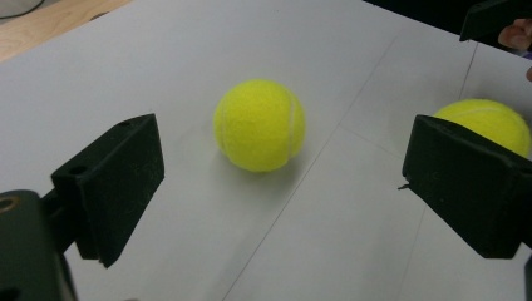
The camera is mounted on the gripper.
**Question:** 3.9 cm wide hole, the tennis ball at [259, 114] pass or not
True or false?
**Answer:** false

**Question:** Please report the distance between the lens and the tennis ball at [259, 114].
**Answer:** 16.8 cm

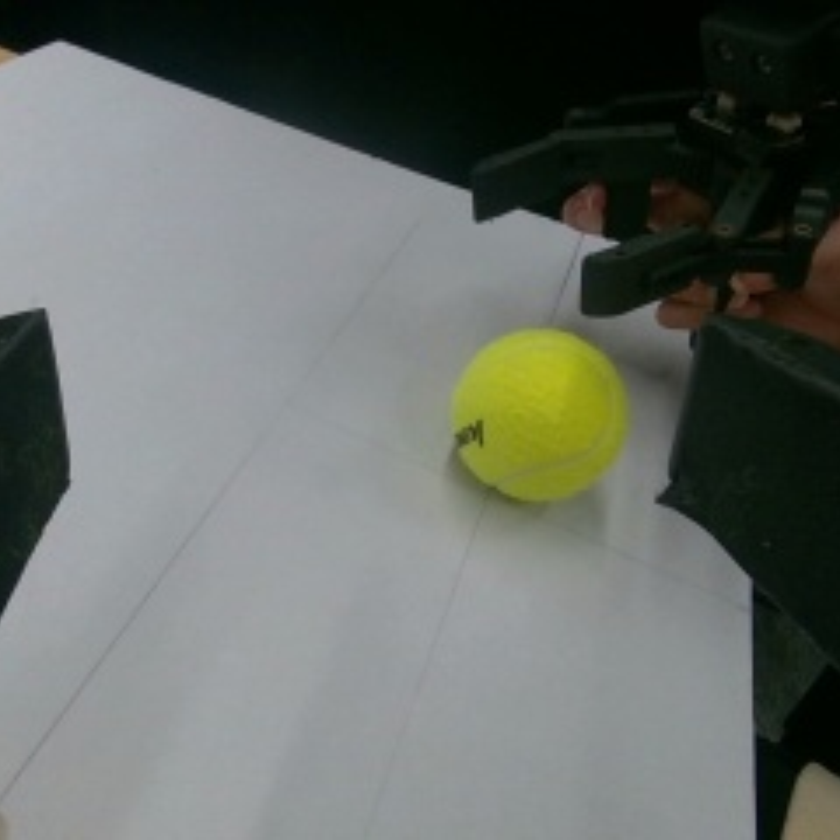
**Question:** Please report the distance between the lens and the tennis ball.
**Answer:** 26.6 cm

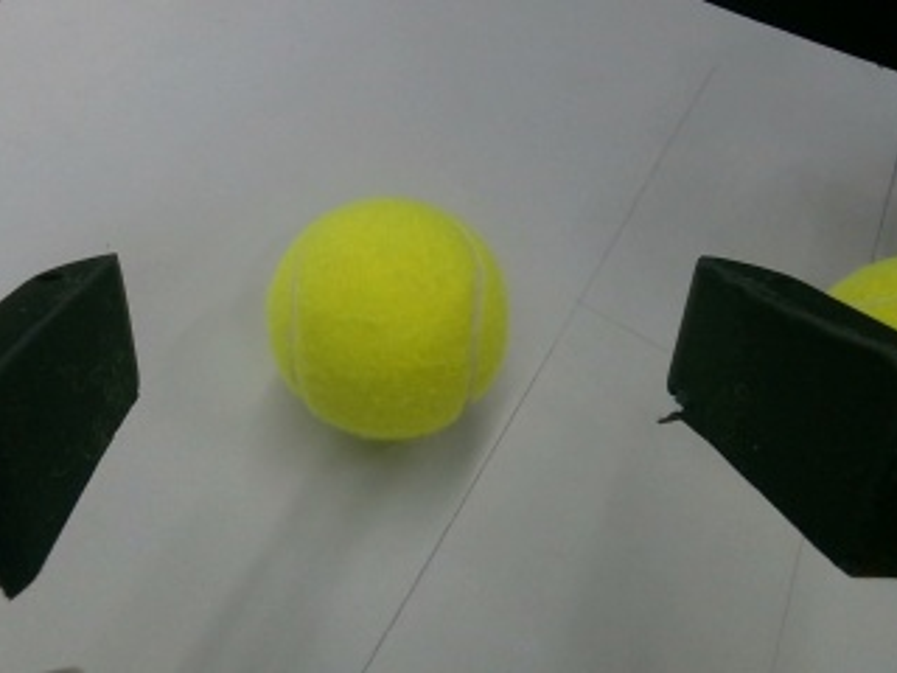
**Question:** Please report the distance between the lens and the tennis ball at [388, 304].
**Answer:** 13.9 cm

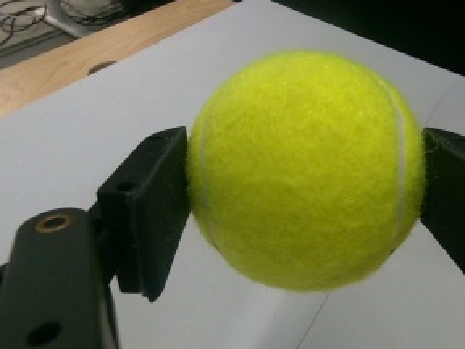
**Question:** Please report the distance between the lens and the tennis ball at [305, 163].
**Answer:** 7.9 cm

